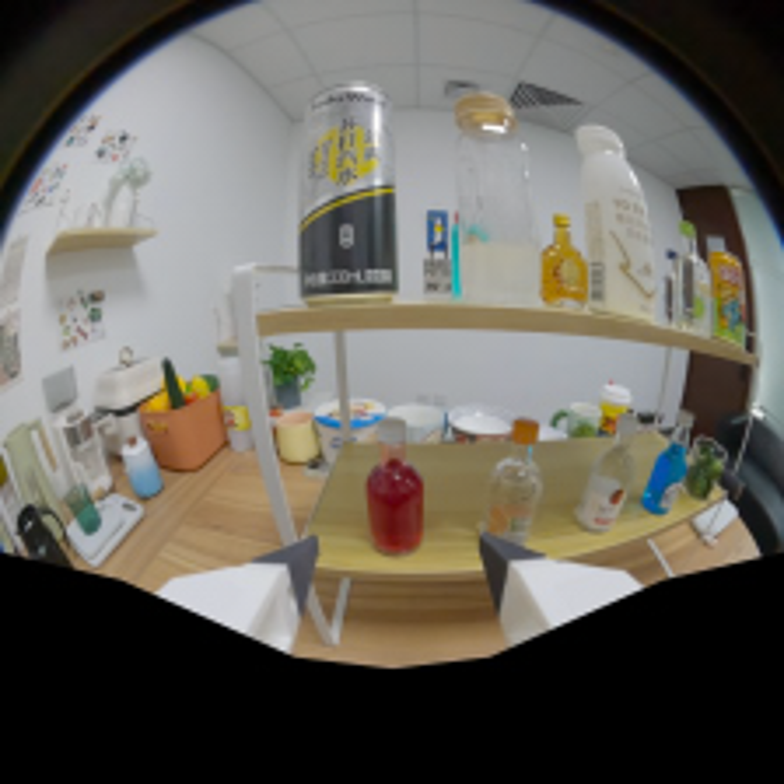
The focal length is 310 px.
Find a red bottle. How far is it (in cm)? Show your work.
Location: (397, 491)
Edge pixels: (369, 486), (421, 486)
Size in the image = 421 - 369 = 52 px
Real size: about 3.3 cm
Distance = focal length * real size / size in the image = 310 * 3.3 / 52 = 19.7 cm
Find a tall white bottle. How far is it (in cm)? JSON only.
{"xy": [617, 239], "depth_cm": 12.6}
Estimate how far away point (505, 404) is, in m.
2.063
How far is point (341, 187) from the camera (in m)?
0.123
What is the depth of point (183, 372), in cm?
98.4
